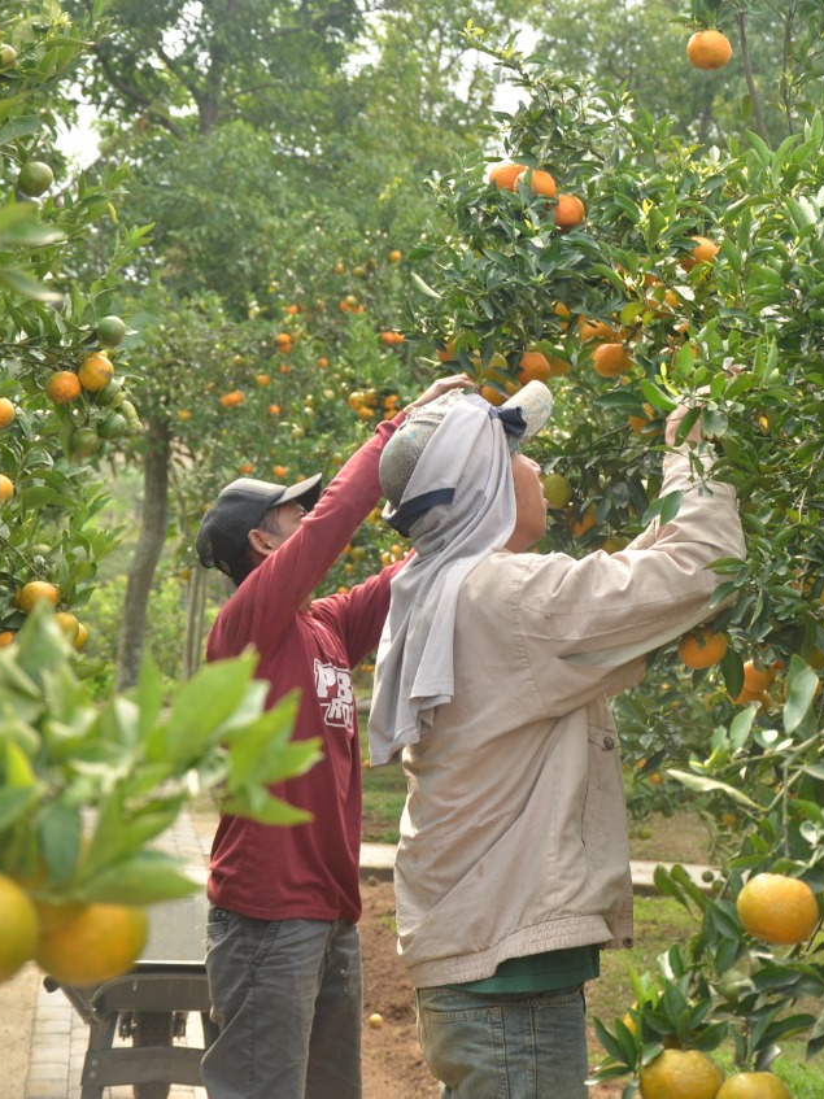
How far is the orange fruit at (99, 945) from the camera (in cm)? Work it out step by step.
Endpoints: (39, 942), (147, 942)
Real span ≈ 7.6 cm
Span in the image = 147 − 39 = 108 px
Focal length ≈ 1410 px
Depth = focal length × real span ÷ span in the image = 1410 × 7.6 ÷ 108 = 99.2 cm
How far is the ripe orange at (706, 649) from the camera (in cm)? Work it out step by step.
Endpoints: (678, 650), (726, 650)
Real span ≈ 8.4 cm
Span in the image = 726 − 678 = 48 px
Depth = focal length × real span ÷ span in the image = 1410 × 8.4 ÷ 48 = 246.8 cm
